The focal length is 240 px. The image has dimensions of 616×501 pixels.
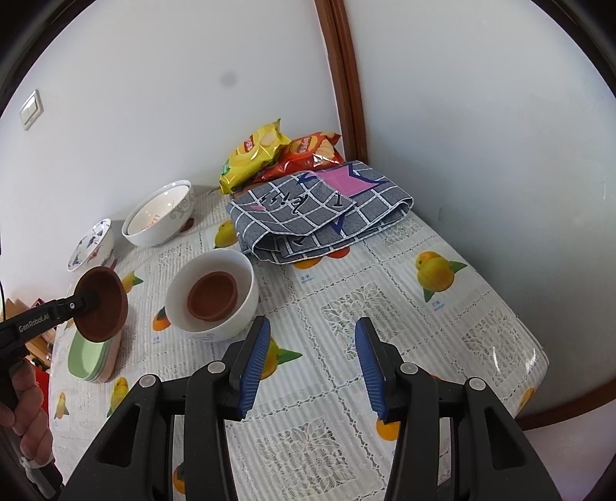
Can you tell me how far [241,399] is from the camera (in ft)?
0.21

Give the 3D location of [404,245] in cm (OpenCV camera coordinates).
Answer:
(13.2, -2.6, 32.6)

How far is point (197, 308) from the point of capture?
0.27 m

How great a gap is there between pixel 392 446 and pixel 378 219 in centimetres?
28.4

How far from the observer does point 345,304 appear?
0.28 m

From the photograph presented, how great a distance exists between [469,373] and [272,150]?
0.48 metres

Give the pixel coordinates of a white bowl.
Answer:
(246, 285)

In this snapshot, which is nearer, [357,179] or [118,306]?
[118,306]

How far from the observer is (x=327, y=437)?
0.18 m

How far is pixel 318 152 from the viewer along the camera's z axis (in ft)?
1.43

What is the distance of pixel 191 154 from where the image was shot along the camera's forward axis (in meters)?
0.50

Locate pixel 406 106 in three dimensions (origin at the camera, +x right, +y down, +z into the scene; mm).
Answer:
(197, -327, 390)

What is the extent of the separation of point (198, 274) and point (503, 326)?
40.0 centimetres

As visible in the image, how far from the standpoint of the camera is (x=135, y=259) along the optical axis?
1.421 feet

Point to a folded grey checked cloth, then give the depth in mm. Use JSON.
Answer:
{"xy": [320, 212], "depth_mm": 362}

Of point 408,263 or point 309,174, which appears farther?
point 309,174

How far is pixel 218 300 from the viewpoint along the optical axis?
0.27 metres

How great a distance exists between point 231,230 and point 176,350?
0.23 metres

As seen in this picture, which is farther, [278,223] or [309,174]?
[309,174]
